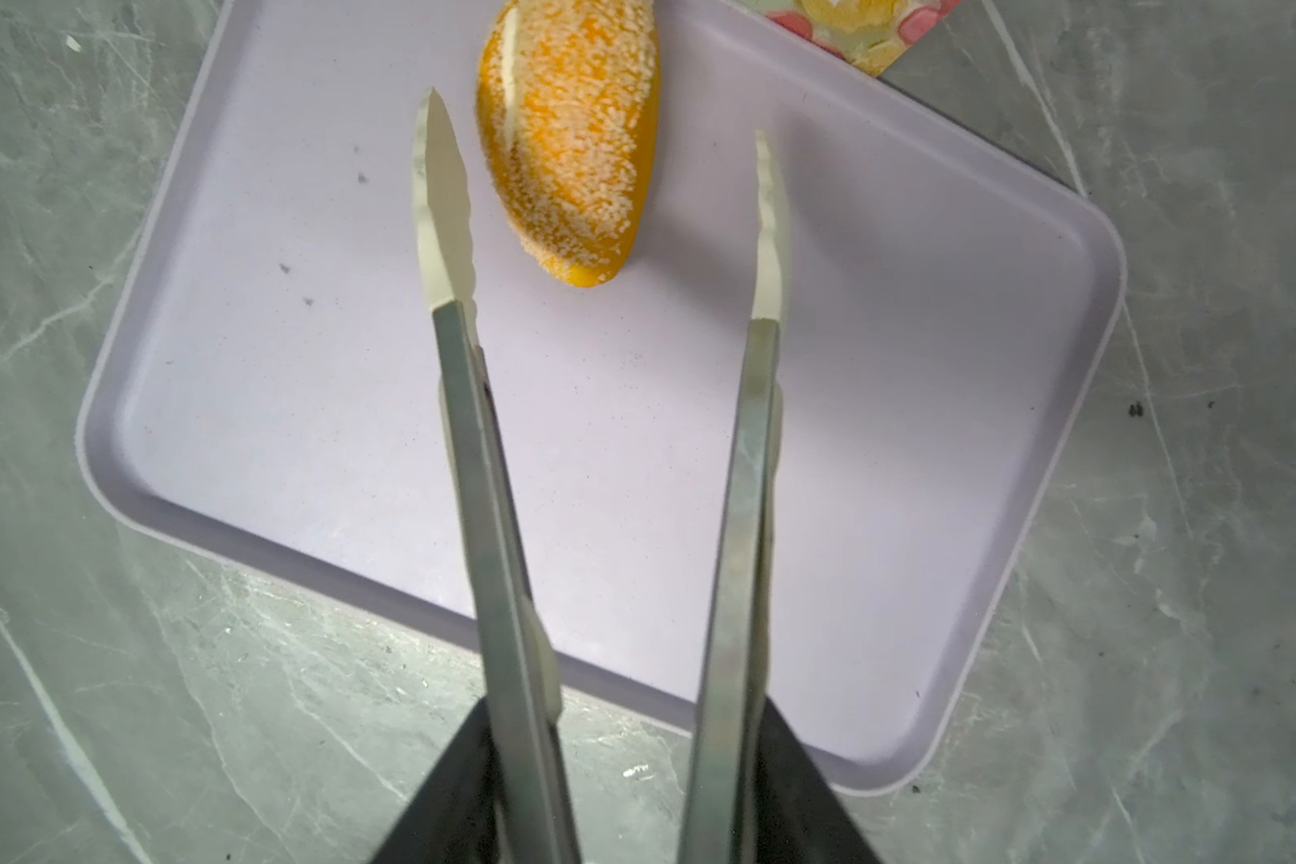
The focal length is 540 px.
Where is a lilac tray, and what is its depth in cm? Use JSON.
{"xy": [260, 417], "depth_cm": 22.0}
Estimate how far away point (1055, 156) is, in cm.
24.9
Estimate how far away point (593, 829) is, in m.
0.250
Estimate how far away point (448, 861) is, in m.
0.063
